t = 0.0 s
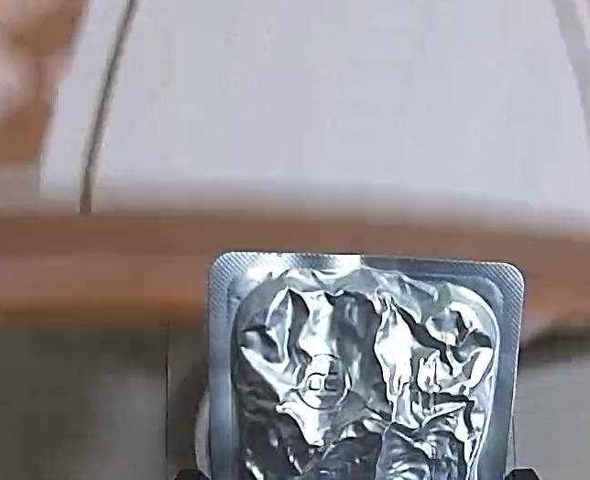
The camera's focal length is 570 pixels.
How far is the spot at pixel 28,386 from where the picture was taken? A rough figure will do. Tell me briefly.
862 millimetres.

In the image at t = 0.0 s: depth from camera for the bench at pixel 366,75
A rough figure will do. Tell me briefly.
The bench at pixel 366,75 sits about 236 millimetres away.

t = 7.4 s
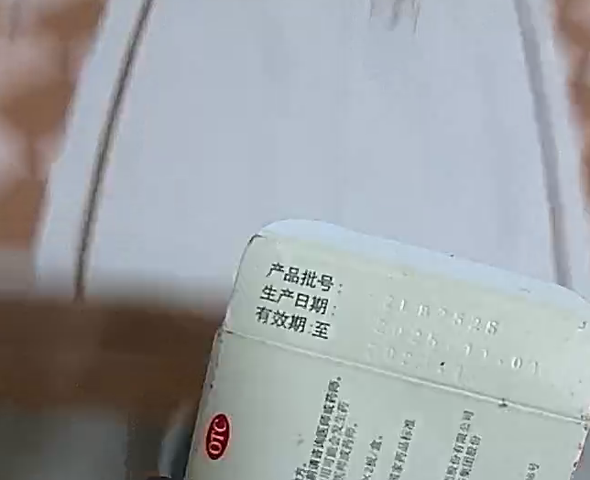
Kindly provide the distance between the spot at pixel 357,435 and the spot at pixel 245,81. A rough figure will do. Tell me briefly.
Estimated: 208 millimetres.

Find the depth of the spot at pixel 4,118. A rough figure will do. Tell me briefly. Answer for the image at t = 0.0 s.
About 224 millimetres from the camera.

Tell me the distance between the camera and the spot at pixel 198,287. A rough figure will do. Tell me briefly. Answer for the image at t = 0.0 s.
205 millimetres from the camera.

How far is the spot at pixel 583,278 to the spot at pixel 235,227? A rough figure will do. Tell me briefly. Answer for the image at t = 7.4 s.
Just about 168 millimetres.

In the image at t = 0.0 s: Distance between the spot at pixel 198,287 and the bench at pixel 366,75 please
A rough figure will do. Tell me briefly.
Just about 115 millimetres.

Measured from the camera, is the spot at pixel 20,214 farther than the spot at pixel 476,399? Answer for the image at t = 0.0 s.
Yep

